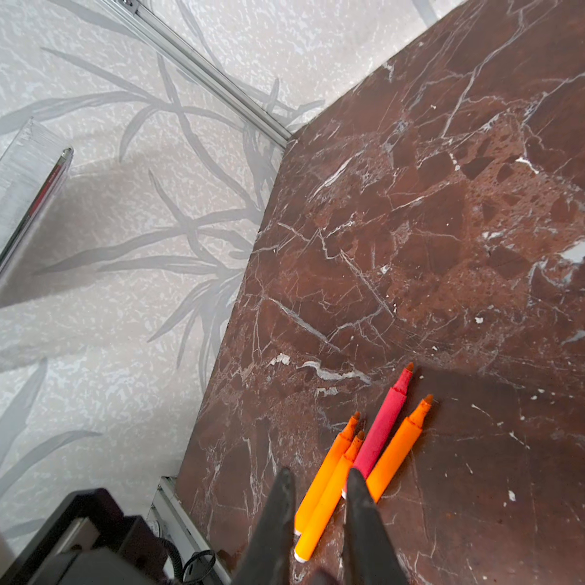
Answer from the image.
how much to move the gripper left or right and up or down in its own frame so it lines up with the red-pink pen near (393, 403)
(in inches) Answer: right by 2.8, then down by 4.6
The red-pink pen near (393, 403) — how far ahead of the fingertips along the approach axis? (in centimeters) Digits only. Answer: 15.0
